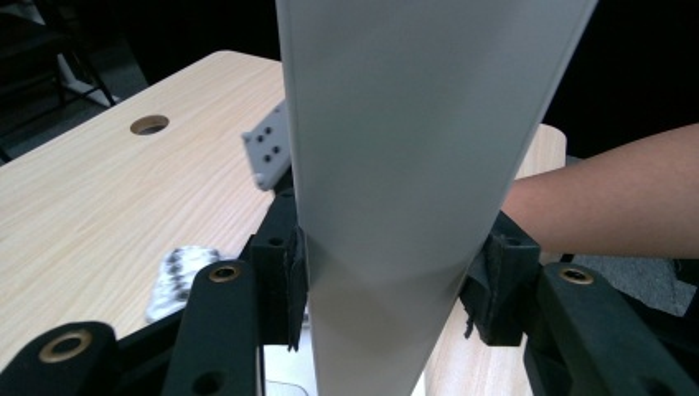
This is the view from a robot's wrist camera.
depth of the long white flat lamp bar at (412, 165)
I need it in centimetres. 6.9 cm
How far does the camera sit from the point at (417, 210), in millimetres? 76 mm
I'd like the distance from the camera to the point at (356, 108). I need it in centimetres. 6.2 cm
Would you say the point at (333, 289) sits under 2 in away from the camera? No
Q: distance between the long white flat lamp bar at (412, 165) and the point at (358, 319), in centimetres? 5.8 cm
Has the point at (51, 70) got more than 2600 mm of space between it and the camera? No
